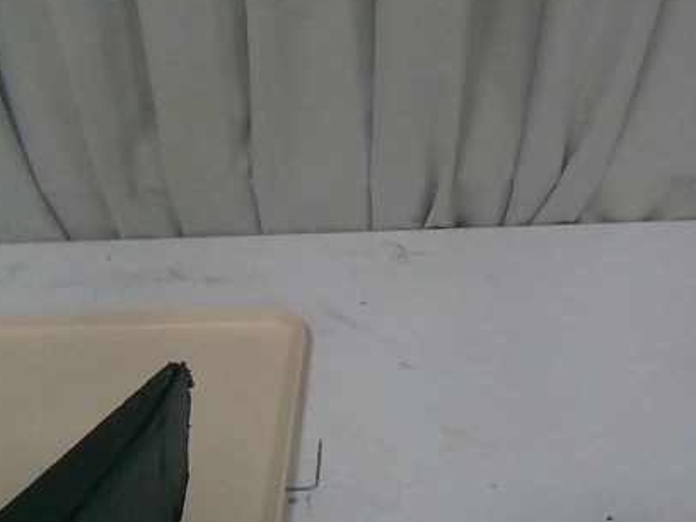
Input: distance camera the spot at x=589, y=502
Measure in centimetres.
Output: 38.3 cm
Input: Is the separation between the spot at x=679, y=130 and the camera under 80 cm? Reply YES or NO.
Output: YES
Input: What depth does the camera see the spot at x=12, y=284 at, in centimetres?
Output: 57.6 cm
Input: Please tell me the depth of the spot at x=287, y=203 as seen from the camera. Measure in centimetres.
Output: 59.0 cm
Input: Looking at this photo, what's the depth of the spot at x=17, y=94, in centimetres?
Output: 52.7 cm
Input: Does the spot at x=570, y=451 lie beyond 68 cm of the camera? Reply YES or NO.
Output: NO
